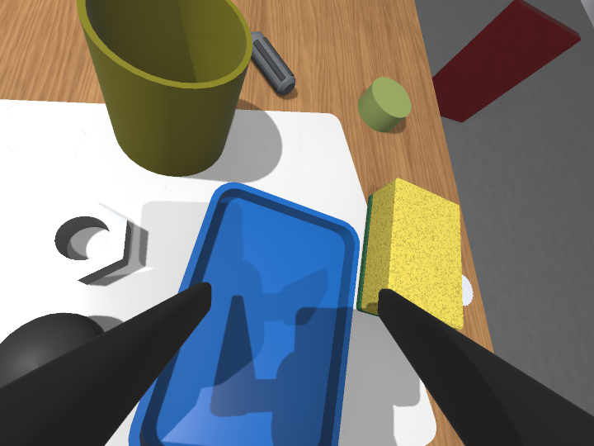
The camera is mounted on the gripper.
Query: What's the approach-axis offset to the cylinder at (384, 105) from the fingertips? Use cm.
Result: 15.0
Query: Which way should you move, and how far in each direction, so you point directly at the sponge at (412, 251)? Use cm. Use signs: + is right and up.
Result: 8.6, 1.0
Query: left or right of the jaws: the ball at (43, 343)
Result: left
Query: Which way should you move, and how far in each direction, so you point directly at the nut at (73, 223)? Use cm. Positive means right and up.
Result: -12.2, 3.5
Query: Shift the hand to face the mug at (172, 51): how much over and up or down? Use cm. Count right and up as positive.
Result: -8.1, 14.5
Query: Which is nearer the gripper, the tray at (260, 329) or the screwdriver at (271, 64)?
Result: tray
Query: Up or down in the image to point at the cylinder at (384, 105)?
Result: up
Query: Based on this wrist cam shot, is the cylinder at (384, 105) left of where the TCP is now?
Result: No.
